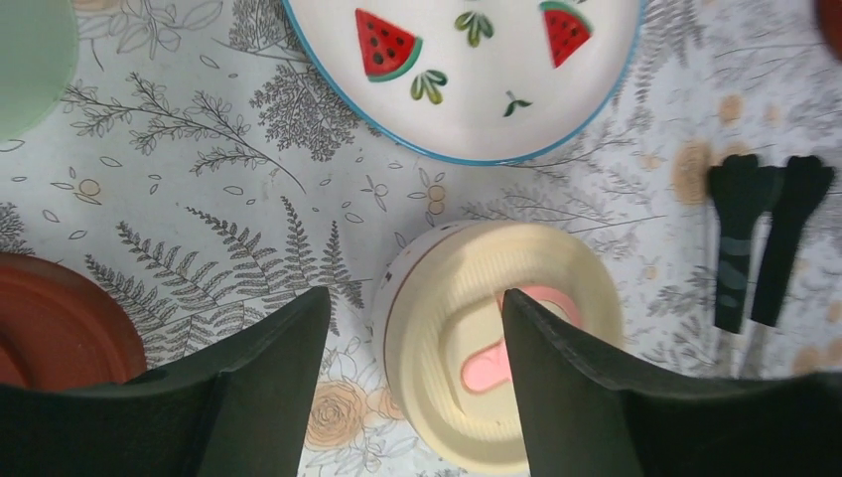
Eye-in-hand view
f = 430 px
Prompt: To grab the dark red lid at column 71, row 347, should the gripper move toward the left or right side of the image?
Response: left

Prompt: If the dark red lid were moved to the opposite side of the gripper, would it then be to the right of the gripper from the camera's view?
Response: yes

